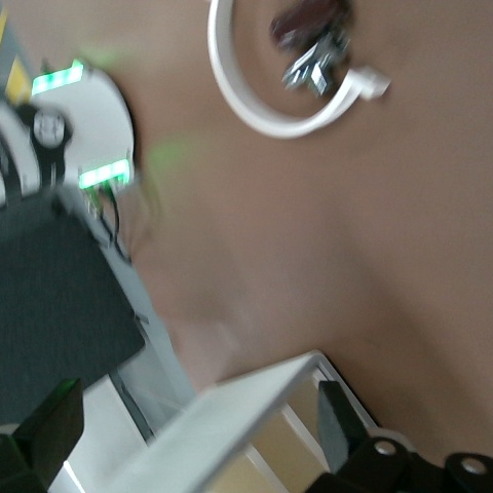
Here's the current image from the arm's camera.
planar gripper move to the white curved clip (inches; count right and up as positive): [+4.5, +7.0]
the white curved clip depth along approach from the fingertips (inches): 5.9
